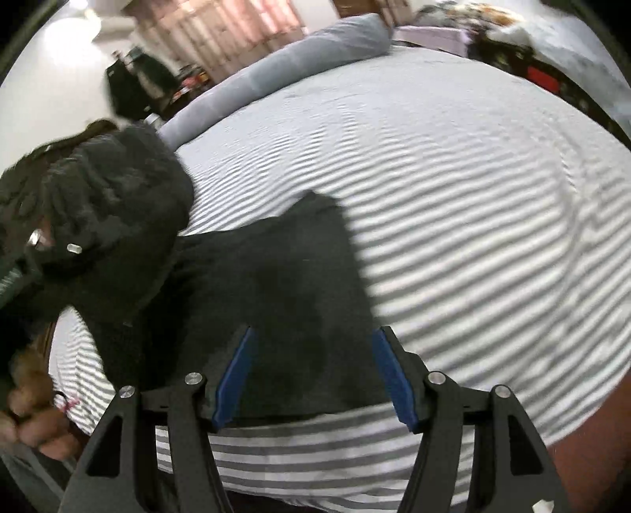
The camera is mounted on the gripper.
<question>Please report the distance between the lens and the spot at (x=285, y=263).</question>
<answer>It's 22.3cm away.</answer>
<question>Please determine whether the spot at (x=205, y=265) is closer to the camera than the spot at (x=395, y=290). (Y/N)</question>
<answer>N</answer>
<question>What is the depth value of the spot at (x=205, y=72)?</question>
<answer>That's 213.4cm.</answer>
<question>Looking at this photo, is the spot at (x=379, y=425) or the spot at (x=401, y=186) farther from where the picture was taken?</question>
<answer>Farther: the spot at (x=401, y=186)</answer>
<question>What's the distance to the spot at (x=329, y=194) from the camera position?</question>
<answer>Close to 25.8cm.</answer>
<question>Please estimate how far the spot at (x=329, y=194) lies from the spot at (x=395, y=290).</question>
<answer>Best guess: 13.7cm.</answer>
